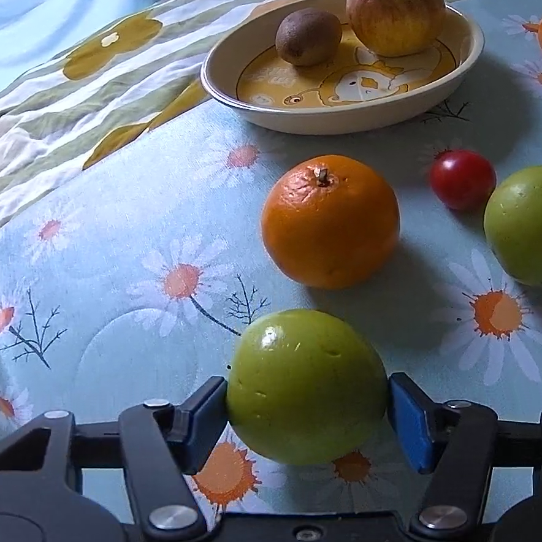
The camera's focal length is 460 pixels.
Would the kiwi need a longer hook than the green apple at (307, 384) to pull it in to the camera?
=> Yes
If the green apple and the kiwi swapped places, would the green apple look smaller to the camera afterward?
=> Yes
